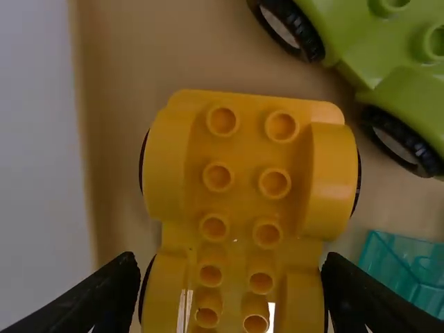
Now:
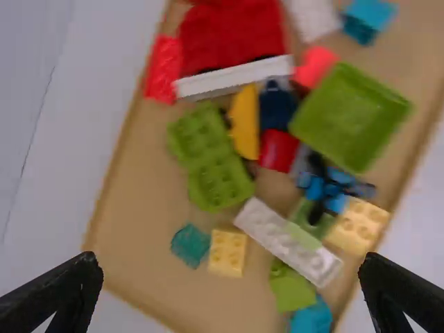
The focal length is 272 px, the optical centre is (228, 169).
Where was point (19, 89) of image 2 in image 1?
out of view
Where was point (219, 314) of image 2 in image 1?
out of view
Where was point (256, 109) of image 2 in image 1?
out of view
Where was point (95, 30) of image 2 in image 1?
out of view
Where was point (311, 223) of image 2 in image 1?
out of view
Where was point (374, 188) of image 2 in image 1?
out of view
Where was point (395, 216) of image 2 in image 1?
out of view
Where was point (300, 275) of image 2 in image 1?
out of view
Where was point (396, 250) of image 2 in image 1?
out of view
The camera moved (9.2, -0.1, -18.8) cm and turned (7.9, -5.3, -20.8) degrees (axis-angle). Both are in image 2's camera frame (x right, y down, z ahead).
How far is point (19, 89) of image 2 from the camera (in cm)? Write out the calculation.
In image 1: out of view, so can't triangulate
Depth ≈ 33.4 cm
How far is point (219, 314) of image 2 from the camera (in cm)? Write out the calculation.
In image 1: out of view, so can't triangulate
Depth ≈ 27.6 cm
